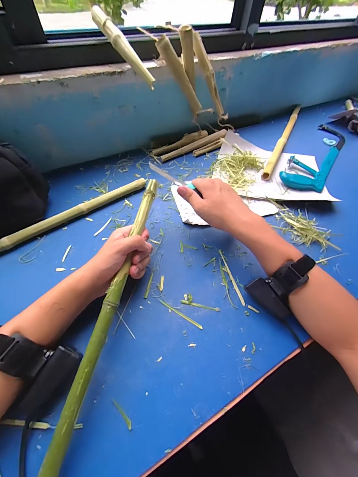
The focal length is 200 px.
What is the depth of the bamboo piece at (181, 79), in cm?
48.8
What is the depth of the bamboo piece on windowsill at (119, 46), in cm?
43.3
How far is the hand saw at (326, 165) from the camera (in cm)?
60.8
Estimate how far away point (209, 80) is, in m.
0.506
